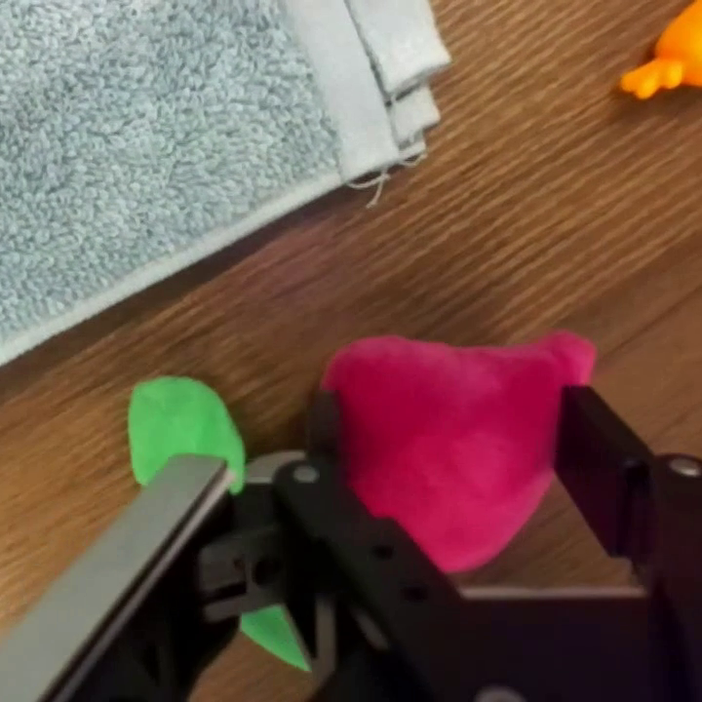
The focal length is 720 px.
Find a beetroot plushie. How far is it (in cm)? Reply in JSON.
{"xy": [447, 458], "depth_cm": 15.1}
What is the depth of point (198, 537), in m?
0.11
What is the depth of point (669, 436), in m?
0.20
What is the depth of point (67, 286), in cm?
16.2
